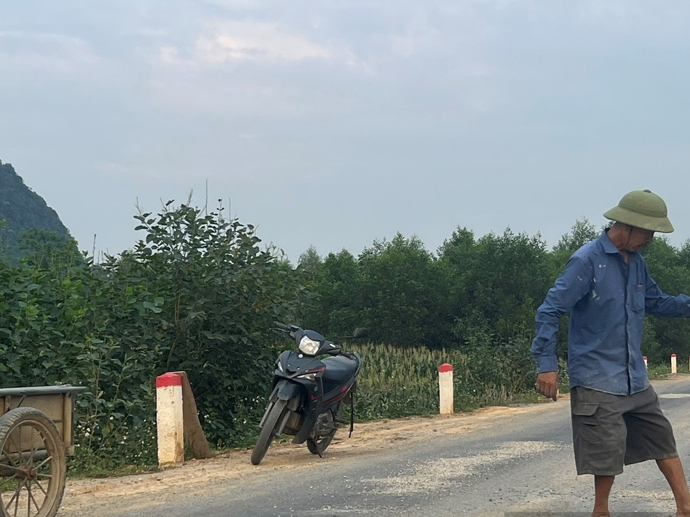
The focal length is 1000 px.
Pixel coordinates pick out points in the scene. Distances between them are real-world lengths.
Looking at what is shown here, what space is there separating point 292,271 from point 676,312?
7945 mm

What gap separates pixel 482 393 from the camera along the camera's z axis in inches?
977

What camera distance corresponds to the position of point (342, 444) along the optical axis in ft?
42.1

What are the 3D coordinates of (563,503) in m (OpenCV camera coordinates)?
(1.55, 1.74, 7.04)

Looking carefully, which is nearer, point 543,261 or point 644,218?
point 644,218

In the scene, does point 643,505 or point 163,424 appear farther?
point 163,424

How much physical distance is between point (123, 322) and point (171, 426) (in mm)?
2277

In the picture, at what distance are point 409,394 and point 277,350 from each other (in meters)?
7.86

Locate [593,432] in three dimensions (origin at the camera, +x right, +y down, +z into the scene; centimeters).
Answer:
(144, 101, 578)

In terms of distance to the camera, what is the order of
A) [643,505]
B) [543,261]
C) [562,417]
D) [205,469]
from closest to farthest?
[643,505], [205,469], [562,417], [543,261]

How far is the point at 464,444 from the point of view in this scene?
1176cm

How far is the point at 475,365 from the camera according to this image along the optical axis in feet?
88.6

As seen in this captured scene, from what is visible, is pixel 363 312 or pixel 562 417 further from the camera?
pixel 363 312

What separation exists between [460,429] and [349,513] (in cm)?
832

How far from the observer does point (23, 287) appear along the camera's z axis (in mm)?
10446

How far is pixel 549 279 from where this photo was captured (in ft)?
200

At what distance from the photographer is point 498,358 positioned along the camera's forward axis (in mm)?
27910

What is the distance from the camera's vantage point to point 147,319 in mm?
12371

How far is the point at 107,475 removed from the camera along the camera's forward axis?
960 centimetres

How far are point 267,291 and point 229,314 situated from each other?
57cm

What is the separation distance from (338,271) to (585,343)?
228ft

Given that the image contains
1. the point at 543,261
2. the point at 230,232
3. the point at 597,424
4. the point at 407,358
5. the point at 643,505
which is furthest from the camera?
the point at 543,261

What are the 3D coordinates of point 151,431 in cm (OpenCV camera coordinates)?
(-221, 198, 1137)
